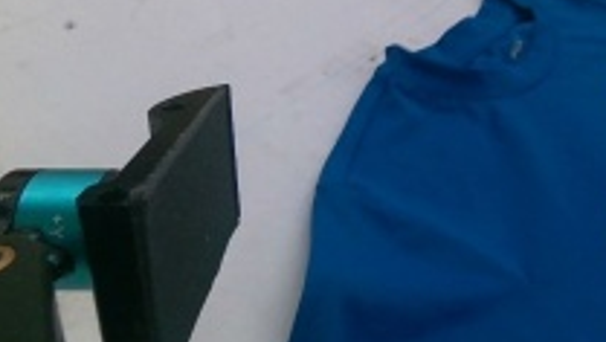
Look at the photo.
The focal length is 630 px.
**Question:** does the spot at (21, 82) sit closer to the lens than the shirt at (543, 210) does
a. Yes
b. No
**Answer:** b

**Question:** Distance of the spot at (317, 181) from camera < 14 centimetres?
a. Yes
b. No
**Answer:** b

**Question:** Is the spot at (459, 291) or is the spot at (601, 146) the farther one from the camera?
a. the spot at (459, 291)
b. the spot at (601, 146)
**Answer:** b

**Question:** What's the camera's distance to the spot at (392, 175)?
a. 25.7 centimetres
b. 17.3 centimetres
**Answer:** a

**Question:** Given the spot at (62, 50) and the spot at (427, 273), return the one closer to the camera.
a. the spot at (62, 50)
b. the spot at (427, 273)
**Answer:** b

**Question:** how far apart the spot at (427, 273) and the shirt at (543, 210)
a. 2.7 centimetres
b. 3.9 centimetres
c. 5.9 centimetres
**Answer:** c

